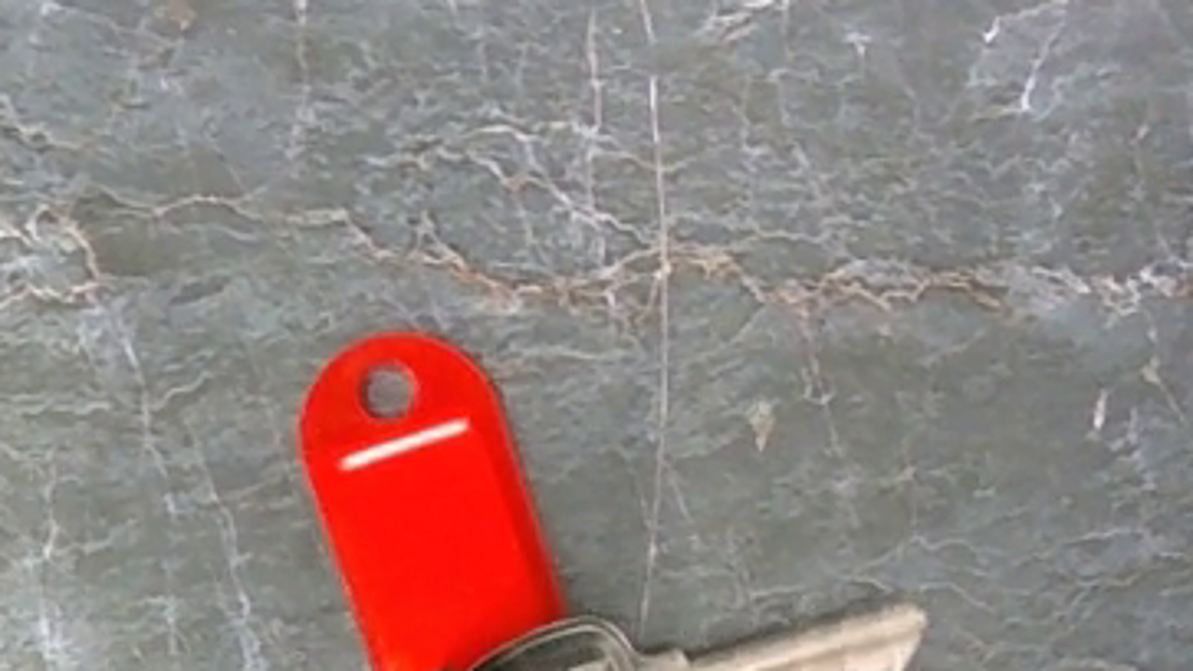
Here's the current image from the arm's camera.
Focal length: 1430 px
[INFO] the red key width across: 2.2cm.
[INFO] distance from camera to the red key: 15.5cm.
[INFO] length (the red key): 3.7cm.
